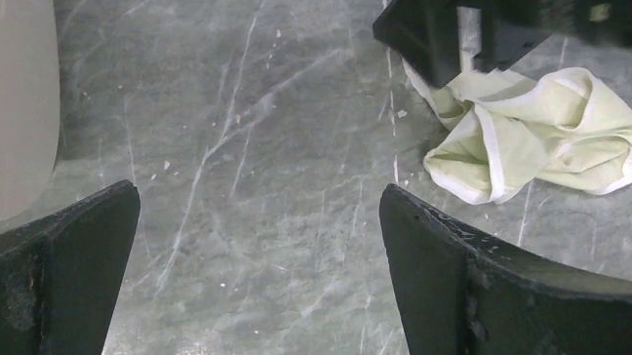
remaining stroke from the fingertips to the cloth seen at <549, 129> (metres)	0.160
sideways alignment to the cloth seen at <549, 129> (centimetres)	24.7 right
